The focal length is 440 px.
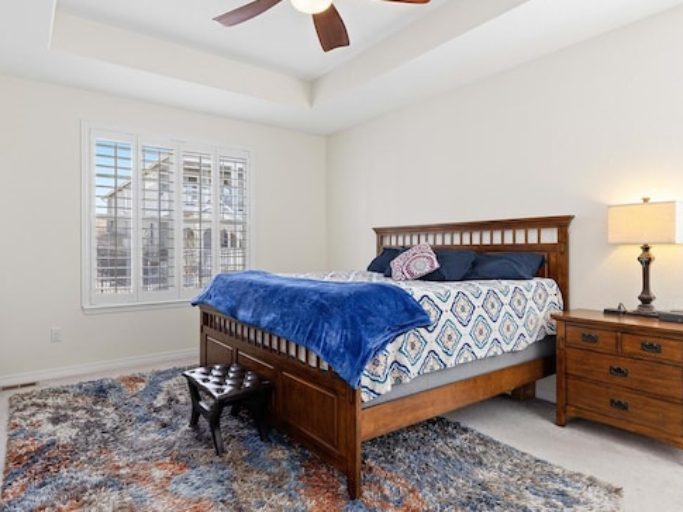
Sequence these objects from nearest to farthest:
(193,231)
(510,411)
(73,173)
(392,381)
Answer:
(392,381) < (510,411) < (73,173) < (193,231)

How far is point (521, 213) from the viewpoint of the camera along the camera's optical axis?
12.1 feet

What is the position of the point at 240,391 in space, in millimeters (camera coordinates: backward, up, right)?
(-2363, -745, -561)

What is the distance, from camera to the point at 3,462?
2.21 m

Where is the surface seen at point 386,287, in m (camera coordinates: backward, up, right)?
(-2.25, -0.16, 0.22)

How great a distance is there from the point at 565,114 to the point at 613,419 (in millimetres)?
2161

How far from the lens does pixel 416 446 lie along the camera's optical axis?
2.57 m

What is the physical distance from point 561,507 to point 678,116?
8.04ft

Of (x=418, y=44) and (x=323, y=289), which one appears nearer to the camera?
(x=323, y=289)

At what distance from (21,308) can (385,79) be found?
378 cm

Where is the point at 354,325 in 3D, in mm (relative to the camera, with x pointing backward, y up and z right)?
(-2033, -322, 54)

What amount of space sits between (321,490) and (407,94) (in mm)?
3567

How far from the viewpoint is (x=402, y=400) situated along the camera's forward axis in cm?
228

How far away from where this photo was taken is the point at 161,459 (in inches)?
91.3

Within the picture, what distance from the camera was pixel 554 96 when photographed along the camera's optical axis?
3477mm

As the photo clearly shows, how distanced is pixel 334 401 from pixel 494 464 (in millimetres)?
983

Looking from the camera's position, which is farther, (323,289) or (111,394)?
(111,394)

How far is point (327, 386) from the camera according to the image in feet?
7.11

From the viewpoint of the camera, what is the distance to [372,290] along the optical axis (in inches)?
86.4

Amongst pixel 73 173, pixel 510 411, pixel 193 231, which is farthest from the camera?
pixel 193 231

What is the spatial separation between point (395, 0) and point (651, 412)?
274cm

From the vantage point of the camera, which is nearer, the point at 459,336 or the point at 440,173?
the point at 459,336

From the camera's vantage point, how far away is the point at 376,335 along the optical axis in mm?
2029
